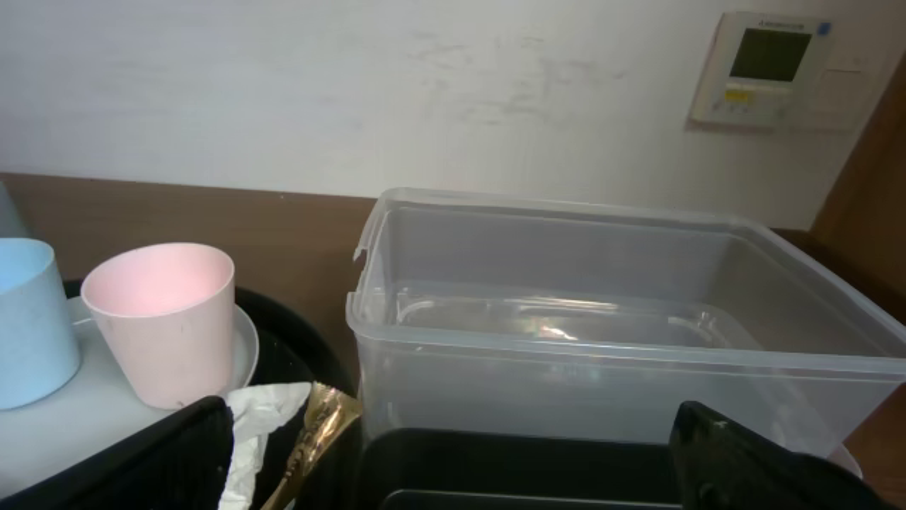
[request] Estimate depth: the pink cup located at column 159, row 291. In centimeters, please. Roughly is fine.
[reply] 29
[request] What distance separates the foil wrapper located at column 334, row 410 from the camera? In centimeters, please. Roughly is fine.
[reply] 24
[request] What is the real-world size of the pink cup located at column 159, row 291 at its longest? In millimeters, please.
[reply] 99
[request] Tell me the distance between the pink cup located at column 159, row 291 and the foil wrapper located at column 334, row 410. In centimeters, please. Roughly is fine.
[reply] 15
